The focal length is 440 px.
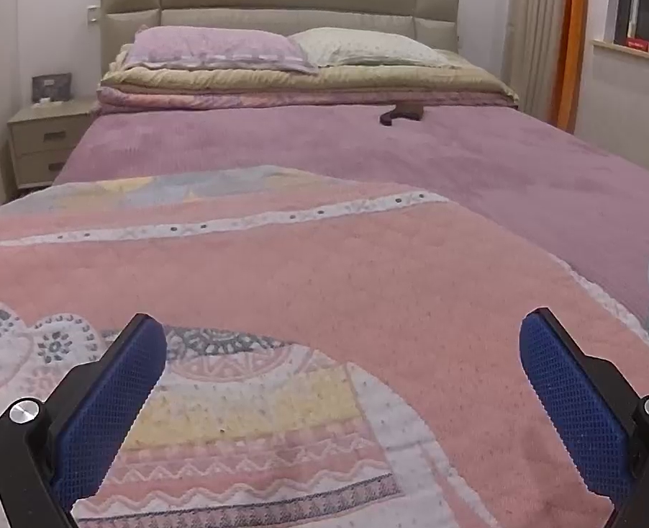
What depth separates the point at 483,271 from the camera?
28.7cm

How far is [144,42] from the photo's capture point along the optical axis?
55.55 inches

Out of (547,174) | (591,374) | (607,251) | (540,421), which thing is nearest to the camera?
(591,374)

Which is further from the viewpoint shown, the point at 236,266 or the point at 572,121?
the point at 572,121

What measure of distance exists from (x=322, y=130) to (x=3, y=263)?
3.544 feet

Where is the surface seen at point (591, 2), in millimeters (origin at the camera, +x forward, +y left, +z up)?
(1729, -1427, 1334)

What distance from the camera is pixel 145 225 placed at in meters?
0.309

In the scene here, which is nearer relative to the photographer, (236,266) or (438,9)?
(236,266)

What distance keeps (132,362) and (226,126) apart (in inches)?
48.50

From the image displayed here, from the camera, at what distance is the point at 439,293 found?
0.269 metres

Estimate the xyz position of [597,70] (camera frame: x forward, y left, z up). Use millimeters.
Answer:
(1841, -1445, 969)

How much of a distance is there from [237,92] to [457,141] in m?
0.775

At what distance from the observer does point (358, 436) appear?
0.185m

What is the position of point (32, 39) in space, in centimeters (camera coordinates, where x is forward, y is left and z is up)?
(168.6, 152.7, 106.3)

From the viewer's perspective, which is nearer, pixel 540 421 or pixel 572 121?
pixel 540 421

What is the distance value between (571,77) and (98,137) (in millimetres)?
2254

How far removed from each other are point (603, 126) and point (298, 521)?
2405mm

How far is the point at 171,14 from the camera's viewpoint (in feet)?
5.541

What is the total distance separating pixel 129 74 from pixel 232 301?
1382 mm

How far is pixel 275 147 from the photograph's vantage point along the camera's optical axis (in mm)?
1083

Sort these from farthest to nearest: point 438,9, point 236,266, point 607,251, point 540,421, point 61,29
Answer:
point 438,9, point 61,29, point 607,251, point 236,266, point 540,421

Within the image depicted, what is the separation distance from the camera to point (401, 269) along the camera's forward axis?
0.945 feet

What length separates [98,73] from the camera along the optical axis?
190.0 centimetres
